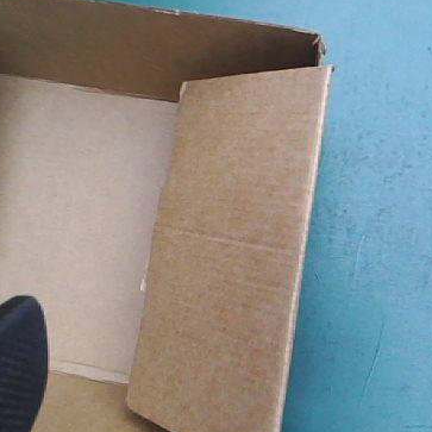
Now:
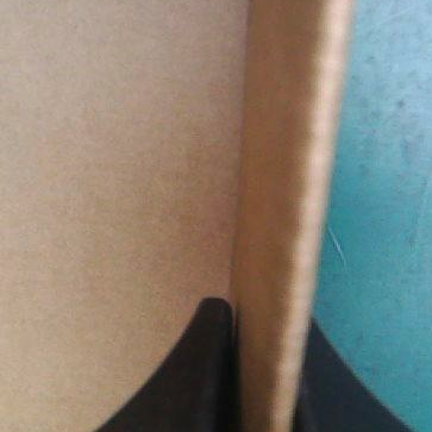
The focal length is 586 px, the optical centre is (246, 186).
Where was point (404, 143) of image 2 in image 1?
[347, 228]
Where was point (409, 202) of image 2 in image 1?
[351, 256]
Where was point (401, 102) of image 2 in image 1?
[345, 210]
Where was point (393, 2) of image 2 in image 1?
[340, 169]
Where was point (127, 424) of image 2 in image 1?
on the gripper
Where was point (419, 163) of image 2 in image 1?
[354, 238]
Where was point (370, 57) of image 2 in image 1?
[331, 191]
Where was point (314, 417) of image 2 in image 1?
on the gripper
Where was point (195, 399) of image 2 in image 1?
on the gripper
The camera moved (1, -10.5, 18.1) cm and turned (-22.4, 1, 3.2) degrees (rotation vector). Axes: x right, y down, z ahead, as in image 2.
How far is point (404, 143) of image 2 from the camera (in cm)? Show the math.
Match in image 1: (347, 228)
Lens distortion: small
Corrected for the turn = (347, 228) rotated by (22.4, -1, -3.2) degrees = (337, -13)
Disparity in y = -13 - 143 = -156 px
Pixels from centre = -13 - 186 = -199 px
Depth = (focal length × move down - pixels from centre × move ahead) / disparity = (586 × (-10.5) - (-199) × 18.1) / (-156) = (-6153 - (-3601.9)) / (-156) = -2551.1 / (-156) = 16.4 cm
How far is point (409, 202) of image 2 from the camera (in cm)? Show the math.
Match in image 1: (351, 256)
Lens distortion: small
Corrected for the turn = (351, 256) rotated by (22.4, -1, -3.2) degrees = (341, 17)
Disparity in y = 17 - 202 = -185 px
Pixels from centre = 17 - 186 = -169 px
Depth = (focal length × move down - pixels from centre × move ahead) / disparity = (586 × (-10.5) - (-169) × 18.1) / (-185) = (-6153 - (-3058.9)) / (-185) = -3094.1 / (-185) = 16.7 cm
